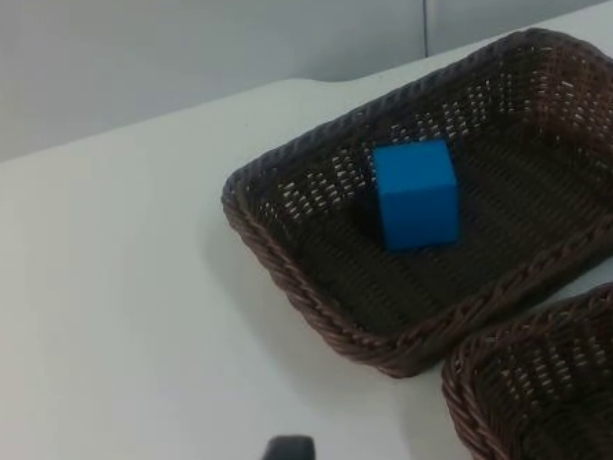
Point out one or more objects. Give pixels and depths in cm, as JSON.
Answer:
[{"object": "blue cube", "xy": [416, 194], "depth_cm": 52.8}]

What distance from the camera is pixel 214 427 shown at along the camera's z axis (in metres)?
0.508

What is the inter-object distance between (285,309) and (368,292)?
59 millimetres

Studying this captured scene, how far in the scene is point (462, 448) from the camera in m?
0.475

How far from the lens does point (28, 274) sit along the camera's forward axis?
2.026 feet

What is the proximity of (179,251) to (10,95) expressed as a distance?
190mm

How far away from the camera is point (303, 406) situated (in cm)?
50.9

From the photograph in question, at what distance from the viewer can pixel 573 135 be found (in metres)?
0.612

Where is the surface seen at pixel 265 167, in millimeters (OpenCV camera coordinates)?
(-27, -41, 561)

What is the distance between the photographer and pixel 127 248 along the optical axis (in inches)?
24.53

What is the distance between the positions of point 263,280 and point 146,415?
0.402ft

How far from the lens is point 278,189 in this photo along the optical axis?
1.871 feet

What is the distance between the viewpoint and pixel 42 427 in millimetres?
525

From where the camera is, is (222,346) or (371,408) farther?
(222,346)

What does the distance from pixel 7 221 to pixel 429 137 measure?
0.326 metres

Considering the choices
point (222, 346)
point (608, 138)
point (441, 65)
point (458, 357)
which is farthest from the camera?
point (441, 65)

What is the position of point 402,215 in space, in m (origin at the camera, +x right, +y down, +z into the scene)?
(0.062, -0.009, 0.538)

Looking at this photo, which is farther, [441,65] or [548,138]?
[441,65]
